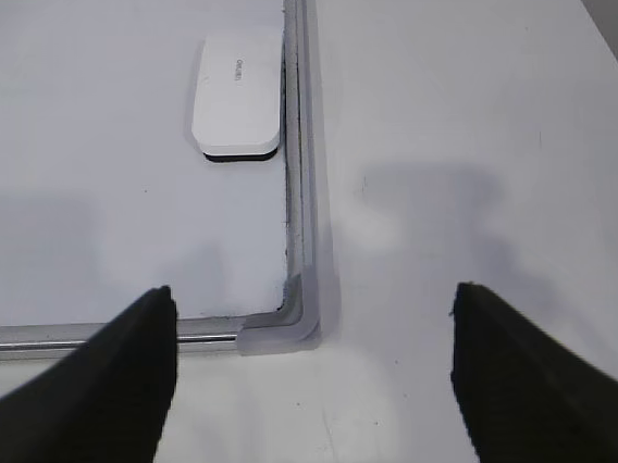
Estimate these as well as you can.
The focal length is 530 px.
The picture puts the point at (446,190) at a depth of 36.8 centimeters.
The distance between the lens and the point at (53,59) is 45.0 centimeters.
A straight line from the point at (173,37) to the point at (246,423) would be 33.3 centimeters long.
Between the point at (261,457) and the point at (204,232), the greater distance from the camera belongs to the point at (204,232).
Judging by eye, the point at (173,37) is 46.3 centimeters from the camera.
